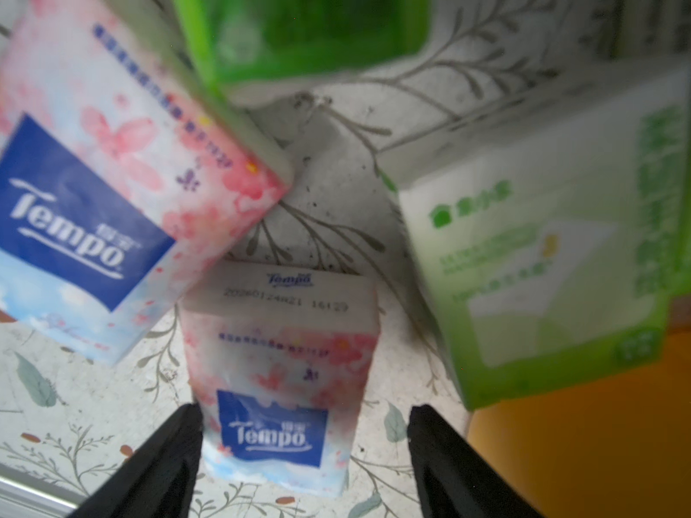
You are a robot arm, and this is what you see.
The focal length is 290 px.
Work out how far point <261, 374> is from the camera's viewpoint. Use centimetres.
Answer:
Approximately 8.1 centimetres
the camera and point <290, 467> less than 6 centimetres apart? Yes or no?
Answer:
No
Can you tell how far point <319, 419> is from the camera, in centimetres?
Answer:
Approximately 8.9 centimetres
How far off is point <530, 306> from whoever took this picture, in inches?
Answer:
Approximately 3.1 inches
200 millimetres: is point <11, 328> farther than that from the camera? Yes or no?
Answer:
No
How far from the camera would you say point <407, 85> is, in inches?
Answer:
Approximately 3.1 inches
